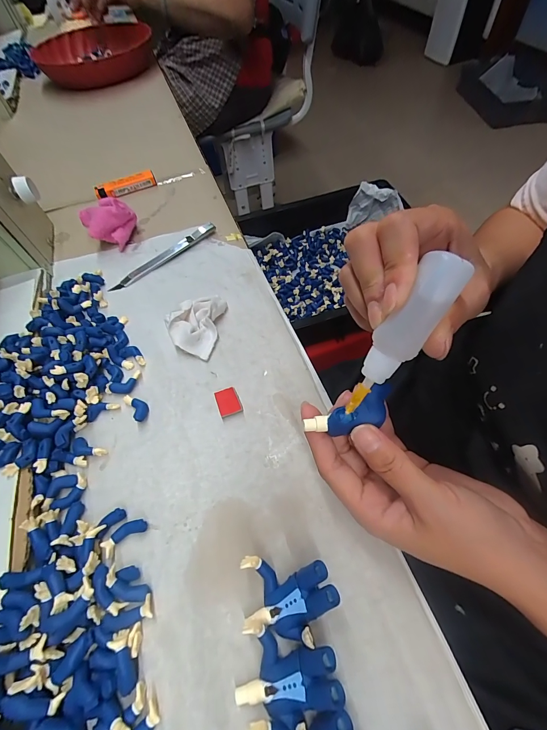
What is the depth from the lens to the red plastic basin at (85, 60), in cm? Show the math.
Opposite edges: (33, 62), (151, 32)
Real size parallel to the image plane ~ 25.0 cm
Apparent size = sqrt((151 - 33)**2 + (62 - 32)**2) = 122 px
Focal length ~ 320 px
Distance from the camera = focal length * real size / apparent size = 320 * 25.0 / 122 = 65.6 cm
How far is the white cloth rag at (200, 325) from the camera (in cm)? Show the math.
Opposite edges: (217, 296), (190, 355)
Real size parallel to the image plane ~ 6.1 cm
Apparent size = sqrt((217 - 190)**2 + (355 - 296)**2) = 65 px
Distance from the camera = focal length * real size / apparent size = 320 * 6.1 / 65 = 30.0 cm
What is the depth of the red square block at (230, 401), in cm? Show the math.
Opposite edges: (223, 389), (233, 415)
Real size parallel to the image plane ~ 2.3 cm
Apparent size = sqrt((233 - 223)**2 + (415 - 389)**2) = 28 px
Distance from the camera = focal length * real size / apparent size = 320 * 2.3 / 28 = 26.3 cm
